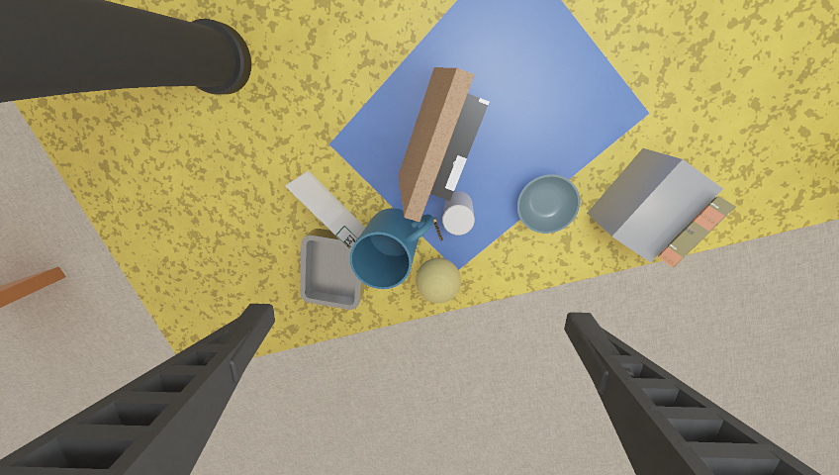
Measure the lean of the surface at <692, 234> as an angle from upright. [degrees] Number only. 58
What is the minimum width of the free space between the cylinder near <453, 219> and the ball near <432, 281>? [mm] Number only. 57
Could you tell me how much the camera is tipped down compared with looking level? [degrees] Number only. 69
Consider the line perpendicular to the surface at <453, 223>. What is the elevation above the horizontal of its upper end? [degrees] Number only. 90
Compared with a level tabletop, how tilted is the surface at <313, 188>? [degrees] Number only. 79
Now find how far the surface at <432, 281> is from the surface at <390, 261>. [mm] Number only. 76
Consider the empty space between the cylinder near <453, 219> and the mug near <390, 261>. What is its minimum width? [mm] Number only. 13
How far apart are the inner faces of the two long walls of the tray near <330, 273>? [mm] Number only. 79
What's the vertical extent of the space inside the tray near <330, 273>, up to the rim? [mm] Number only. 23
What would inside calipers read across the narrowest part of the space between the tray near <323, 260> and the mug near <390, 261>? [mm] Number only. 6
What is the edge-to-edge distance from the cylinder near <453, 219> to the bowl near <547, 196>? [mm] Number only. 60
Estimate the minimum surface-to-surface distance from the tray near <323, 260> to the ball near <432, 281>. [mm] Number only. 82
